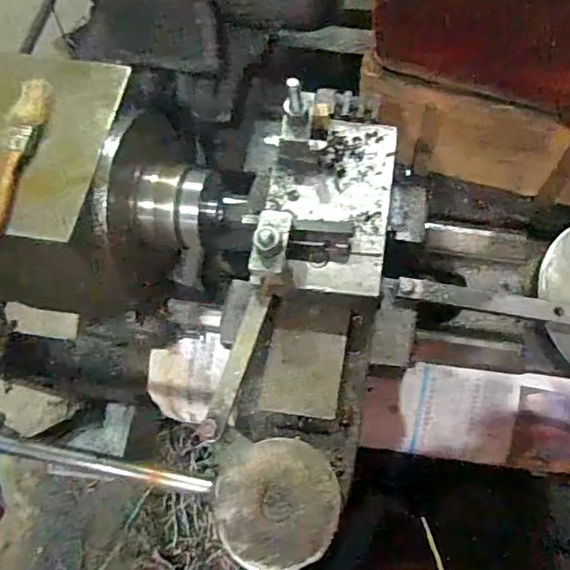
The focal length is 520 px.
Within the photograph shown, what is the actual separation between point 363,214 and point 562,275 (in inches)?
8.06

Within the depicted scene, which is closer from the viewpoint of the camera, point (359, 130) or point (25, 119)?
point (25, 119)

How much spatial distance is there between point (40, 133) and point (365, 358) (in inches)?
12.56

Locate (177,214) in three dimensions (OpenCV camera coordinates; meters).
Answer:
(-0.084, -0.057, 0.437)

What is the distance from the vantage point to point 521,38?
1.665 feet

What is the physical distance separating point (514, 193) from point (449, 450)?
342 mm

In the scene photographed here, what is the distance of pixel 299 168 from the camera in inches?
19.38

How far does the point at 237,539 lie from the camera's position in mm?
415

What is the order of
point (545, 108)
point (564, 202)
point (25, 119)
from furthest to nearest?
point (564, 202)
point (545, 108)
point (25, 119)

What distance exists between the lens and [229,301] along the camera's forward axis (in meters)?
0.515

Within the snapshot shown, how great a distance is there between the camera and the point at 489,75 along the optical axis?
0.539 m

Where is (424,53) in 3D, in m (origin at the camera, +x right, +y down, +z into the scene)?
(0.151, -0.246, 0.540)

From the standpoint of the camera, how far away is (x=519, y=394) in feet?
1.794

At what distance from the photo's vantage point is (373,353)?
48.4 cm

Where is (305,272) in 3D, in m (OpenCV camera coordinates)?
(0.021, -0.010, 0.461)

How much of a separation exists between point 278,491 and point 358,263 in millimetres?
201

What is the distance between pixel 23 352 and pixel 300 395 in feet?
1.257

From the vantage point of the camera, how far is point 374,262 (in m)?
0.450

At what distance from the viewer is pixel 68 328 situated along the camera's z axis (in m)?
0.681

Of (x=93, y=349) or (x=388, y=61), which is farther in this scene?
(x=93, y=349)

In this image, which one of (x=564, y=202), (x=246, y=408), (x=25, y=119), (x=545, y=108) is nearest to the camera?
(x=25, y=119)

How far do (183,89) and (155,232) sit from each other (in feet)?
0.943

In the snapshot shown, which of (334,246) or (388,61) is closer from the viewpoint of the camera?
(334,246)
